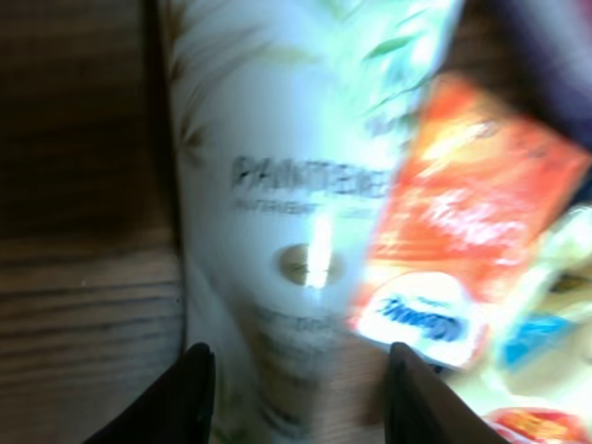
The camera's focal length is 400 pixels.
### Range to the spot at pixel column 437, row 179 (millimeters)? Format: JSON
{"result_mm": 102}

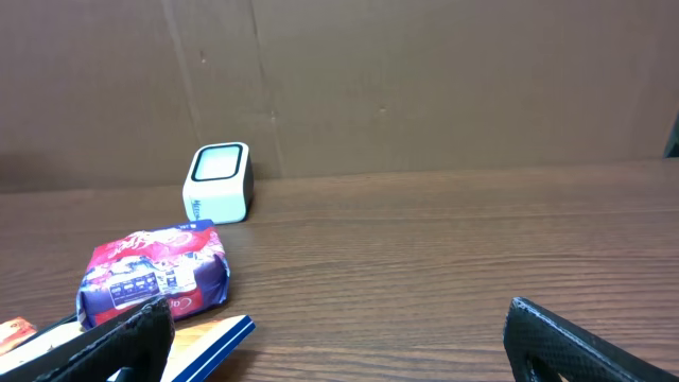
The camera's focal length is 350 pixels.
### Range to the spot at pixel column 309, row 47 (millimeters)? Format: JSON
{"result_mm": 554}

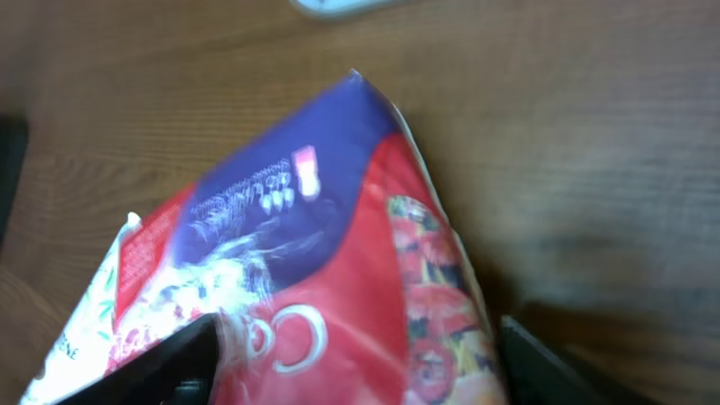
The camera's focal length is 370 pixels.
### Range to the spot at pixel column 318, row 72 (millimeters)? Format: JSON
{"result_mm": 183}

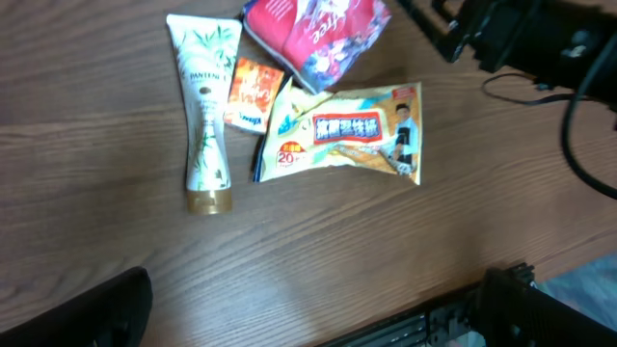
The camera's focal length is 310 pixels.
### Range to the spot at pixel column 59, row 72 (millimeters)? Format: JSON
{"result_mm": 312}

